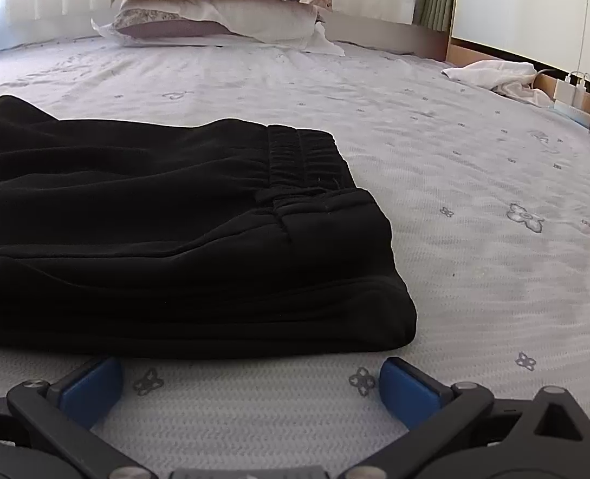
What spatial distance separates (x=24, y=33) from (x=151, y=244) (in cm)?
196.8

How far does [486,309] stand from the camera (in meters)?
0.198

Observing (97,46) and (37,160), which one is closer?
(37,160)

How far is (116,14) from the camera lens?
3.706ft

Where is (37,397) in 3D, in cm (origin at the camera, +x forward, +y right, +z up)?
(7.3, -5.8, -3.6)

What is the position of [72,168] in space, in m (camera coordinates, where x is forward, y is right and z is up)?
(0.232, -0.144, 0.049)

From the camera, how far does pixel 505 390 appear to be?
0.493 ft

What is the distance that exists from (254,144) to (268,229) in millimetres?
115

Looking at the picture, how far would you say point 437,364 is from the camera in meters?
0.161

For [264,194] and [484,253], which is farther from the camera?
[484,253]

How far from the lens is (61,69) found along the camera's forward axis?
2.469 ft

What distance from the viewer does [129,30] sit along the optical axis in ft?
3.600

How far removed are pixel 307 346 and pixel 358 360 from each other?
2.3cm

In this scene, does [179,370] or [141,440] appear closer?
[141,440]

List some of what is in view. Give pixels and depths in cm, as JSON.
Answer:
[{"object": "white cloth", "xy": [493, 76], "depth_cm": 100.0}]

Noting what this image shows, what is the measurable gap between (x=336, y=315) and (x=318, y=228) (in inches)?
1.44

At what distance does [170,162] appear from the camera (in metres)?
0.258

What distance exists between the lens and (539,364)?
164mm
